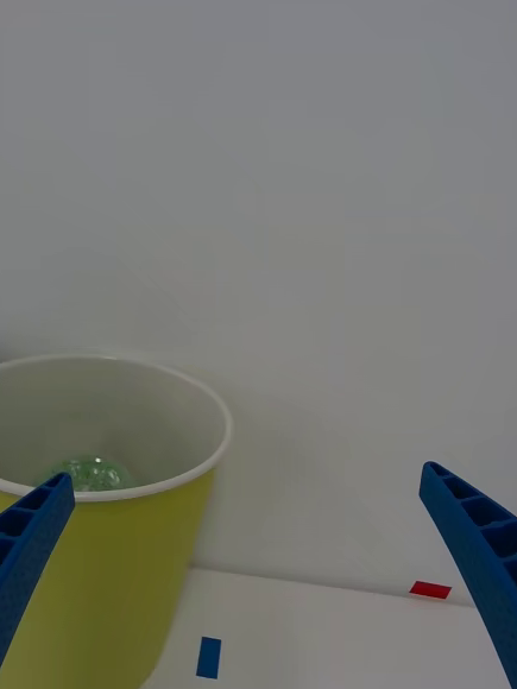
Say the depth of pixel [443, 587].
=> Around 52.4 cm.
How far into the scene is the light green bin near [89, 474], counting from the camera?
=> Around 43.2 cm.
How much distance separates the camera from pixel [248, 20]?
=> Around 34.4 cm.
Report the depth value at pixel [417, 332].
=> Around 42.3 cm.
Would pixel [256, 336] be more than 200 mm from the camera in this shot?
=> Yes.
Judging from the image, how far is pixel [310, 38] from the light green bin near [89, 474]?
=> Around 41.1 cm.
